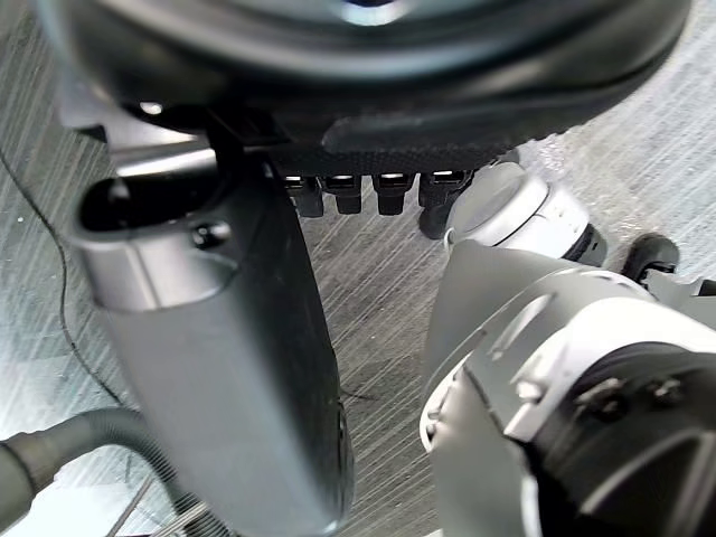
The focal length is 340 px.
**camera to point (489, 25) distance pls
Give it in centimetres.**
4.3

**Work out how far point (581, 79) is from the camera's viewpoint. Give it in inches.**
2.0

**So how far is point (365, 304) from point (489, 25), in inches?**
28.1

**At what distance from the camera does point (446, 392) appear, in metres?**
0.150

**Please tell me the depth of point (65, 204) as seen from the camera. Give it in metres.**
0.887

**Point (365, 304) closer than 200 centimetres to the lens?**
yep

